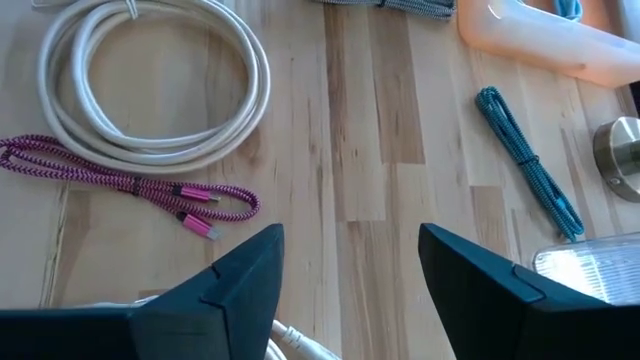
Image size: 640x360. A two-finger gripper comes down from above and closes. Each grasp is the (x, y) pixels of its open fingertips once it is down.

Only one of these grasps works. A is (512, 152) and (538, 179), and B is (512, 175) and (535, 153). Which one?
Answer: B

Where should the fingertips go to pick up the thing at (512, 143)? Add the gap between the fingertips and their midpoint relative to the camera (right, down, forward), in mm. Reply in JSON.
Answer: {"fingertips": [[521, 197], [553, 174]], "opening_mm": 55, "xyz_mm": [212, 4, 323]}

